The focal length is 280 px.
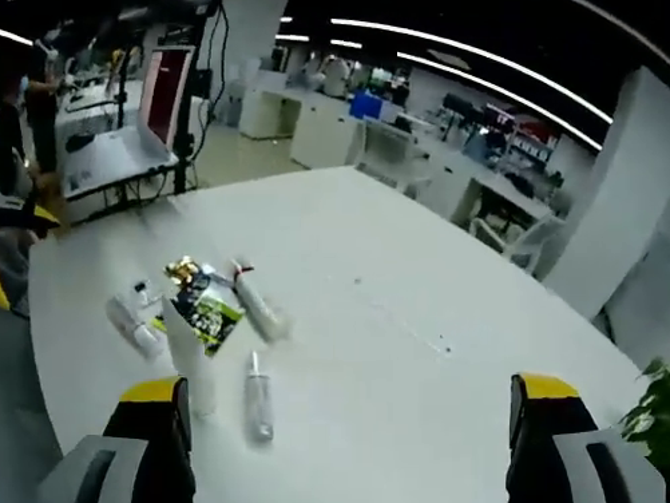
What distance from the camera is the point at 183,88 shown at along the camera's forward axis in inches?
17.22

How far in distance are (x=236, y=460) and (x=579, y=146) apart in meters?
6.495

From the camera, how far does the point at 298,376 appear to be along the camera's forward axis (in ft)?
1.219

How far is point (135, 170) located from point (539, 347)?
1.005 meters

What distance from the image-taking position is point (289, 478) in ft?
0.817

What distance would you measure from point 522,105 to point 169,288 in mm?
6284

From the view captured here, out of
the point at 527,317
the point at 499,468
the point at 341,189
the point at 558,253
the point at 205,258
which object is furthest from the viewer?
the point at 558,253

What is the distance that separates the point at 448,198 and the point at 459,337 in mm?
1928

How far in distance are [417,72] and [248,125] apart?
13.616ft

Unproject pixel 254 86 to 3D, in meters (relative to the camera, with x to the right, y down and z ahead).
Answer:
(-1.069, -2.150, 3.153)

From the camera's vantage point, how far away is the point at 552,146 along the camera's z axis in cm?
411.0

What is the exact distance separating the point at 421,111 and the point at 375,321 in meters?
6.217

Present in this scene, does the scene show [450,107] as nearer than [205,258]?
No

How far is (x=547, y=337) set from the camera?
579mm

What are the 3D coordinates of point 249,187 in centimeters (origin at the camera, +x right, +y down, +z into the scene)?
(-25.2, -18.6, 79.3)

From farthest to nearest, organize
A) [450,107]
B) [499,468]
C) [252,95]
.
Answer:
[450,107] > [252,95] > [499,468]

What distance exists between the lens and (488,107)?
4020 millimetres

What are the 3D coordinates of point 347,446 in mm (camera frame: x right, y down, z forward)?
(12, 248, 301)

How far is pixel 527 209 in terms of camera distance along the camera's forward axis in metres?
1.855

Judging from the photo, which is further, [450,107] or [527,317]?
[450,107]

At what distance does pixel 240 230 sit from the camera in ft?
2.007

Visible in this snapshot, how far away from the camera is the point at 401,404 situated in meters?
0.370

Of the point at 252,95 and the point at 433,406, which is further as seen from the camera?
the point at 252,95
